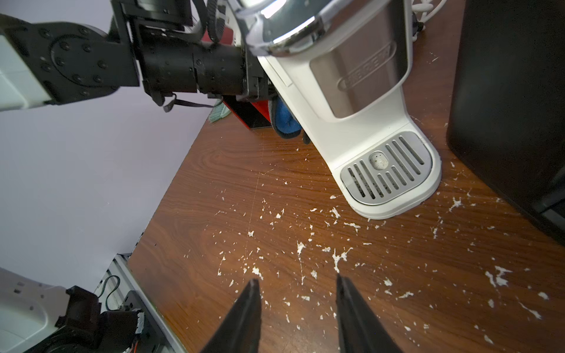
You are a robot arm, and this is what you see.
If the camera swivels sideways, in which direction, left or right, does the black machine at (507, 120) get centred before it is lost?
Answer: right
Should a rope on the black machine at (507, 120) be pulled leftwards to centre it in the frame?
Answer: yes
